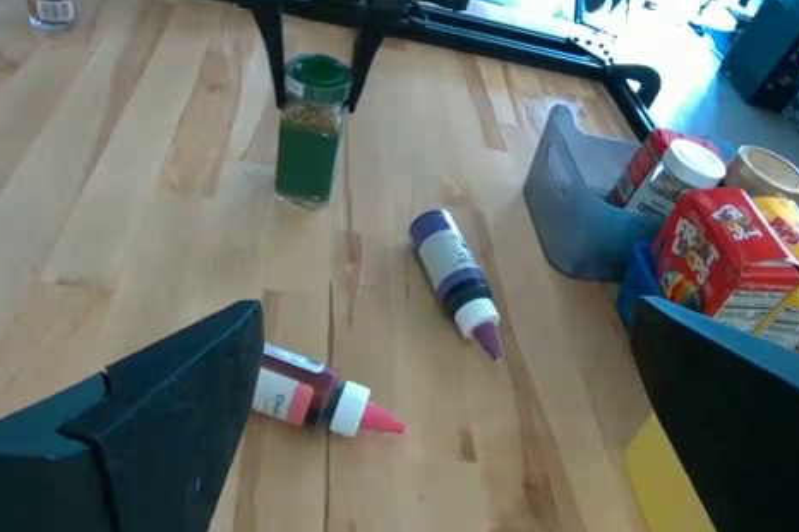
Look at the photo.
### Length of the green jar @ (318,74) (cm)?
~11.1 centimeters

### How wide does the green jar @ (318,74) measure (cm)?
~4.1 centimeters

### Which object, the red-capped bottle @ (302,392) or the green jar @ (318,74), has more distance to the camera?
the green jar

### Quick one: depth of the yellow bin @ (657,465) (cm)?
~31.4 centimeters

